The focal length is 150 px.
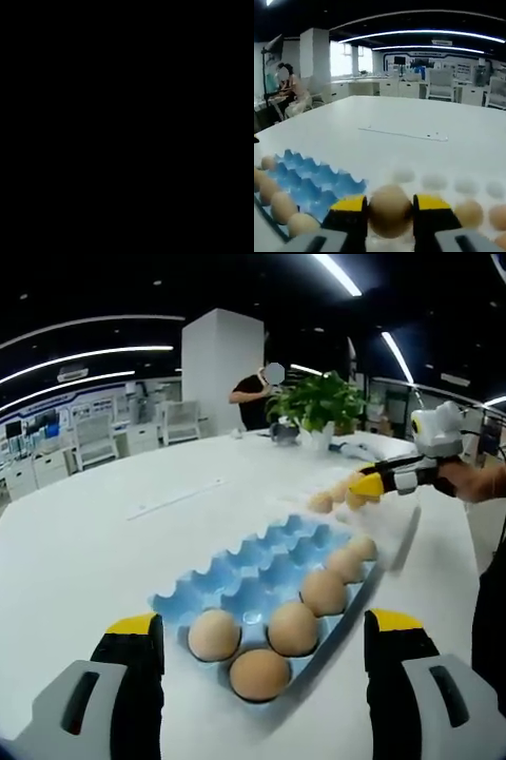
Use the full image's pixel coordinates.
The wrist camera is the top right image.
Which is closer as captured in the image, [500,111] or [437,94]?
[500,111]

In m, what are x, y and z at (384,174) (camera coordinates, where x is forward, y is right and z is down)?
(0.225, 0.006, 0.079)

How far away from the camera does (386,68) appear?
21.250ft

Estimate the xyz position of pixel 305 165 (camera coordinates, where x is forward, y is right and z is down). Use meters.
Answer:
(0.258, -0.153, 0.078)

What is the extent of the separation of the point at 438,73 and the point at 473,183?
2450 mm

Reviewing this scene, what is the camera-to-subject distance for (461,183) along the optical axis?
0.18 m

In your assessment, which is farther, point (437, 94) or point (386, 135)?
point (437, 94)

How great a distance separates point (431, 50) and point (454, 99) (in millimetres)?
4771

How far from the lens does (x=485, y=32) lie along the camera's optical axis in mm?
3005

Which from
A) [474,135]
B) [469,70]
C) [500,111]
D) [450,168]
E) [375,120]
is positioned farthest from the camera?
[469,70]

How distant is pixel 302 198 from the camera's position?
0.18 m

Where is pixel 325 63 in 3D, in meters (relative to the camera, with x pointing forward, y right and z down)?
(4.133, -1.778, -2.012)

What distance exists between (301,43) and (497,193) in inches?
204.96

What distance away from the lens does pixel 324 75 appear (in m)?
4.22

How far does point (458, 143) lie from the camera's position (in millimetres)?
366

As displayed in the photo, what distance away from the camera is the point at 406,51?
6165mm

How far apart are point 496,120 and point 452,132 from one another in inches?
13.58

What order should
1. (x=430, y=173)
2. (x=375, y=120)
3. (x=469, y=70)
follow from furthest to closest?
(x=469, y=70) → (x=375, y=120) → (x=430, y=173)

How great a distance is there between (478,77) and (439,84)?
3.841 feet

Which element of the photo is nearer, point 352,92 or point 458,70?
point 352,92

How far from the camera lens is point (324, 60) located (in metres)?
4.05

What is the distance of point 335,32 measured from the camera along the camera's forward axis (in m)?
4.39

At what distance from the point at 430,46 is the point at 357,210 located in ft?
22.73
